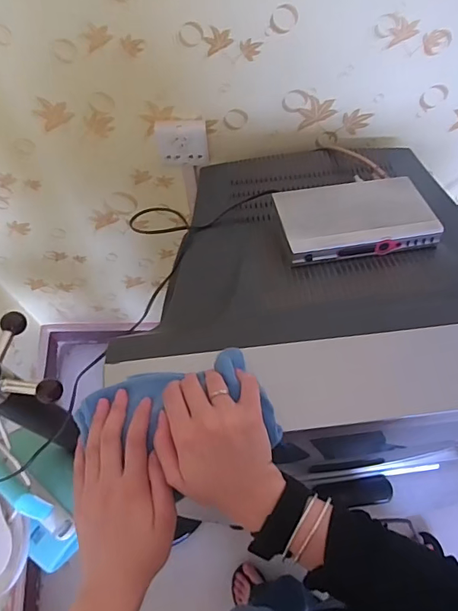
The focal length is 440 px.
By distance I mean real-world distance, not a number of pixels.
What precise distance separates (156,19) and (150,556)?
65.0 cm

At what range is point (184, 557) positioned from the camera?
142.7 cm

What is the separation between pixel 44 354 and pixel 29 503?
83.4 centimetres

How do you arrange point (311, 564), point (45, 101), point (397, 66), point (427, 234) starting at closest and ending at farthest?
point (311, 564) < point (427, 234) < point (397, 66) < point (45, 101)

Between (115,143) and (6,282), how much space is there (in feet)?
2.033

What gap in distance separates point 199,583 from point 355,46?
148.7 centimetres

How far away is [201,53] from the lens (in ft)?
2.144

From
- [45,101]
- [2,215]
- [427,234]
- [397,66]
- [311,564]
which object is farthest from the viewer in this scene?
[2,215]

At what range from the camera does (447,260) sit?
0.563 metres

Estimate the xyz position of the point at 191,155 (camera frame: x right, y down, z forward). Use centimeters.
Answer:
(-6.4, -26.7, 78.8)

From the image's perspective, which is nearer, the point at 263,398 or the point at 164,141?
the point at 263,398

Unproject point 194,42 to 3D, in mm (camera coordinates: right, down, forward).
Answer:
(-48, -381, 638)

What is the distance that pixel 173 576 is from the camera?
55.27 inches

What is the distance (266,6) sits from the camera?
586 millimetres

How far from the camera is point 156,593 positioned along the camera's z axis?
1380 mm

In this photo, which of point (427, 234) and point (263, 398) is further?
point (427, 234)

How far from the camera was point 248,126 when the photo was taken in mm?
759

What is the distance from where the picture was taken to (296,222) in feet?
1.821

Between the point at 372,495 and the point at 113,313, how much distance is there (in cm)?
91.7

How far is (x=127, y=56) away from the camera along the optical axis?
65.8 cm

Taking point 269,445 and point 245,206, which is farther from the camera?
point 245,206

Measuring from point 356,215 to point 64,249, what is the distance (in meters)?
0.755

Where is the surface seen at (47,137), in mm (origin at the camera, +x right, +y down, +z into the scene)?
(-319, -298, 799)
